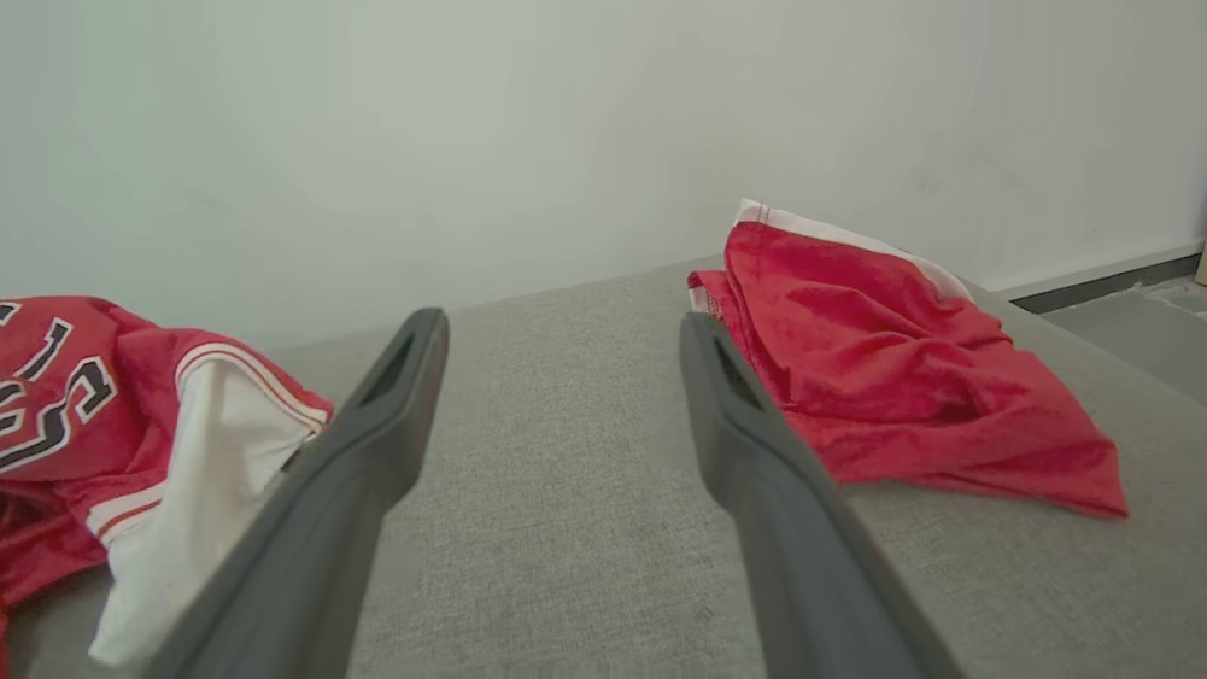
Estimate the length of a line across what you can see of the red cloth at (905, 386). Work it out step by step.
True span ≈ 17.9 cm
Endpoints: (737, 220), (1017, 496)
Apparent span = √((1017 - 737)² + (496 - 220)²) = 393 px
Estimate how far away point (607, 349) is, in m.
0.368
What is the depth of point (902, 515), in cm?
23.2
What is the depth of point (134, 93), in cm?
60.9
